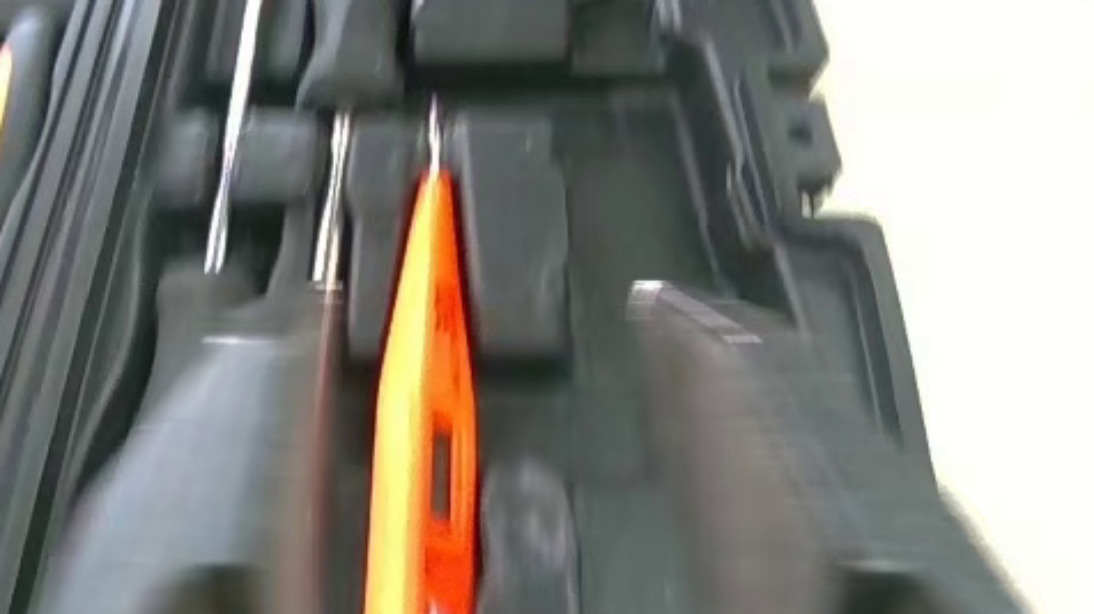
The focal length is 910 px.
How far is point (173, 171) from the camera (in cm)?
18.0
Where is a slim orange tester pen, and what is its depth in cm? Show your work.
Location: (421, 493)
Edge pixels: (373, 454), (477, 455)
Size in pixels = √((477 - 373)² + (455 - 454)²) = 104 px
Real size ≈ 1.7 cm
Depth = focal length · real size / size in pixels = 910 · 1.7 / 104 = 14.9 cm
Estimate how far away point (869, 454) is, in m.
0.071
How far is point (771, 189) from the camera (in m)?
0.162
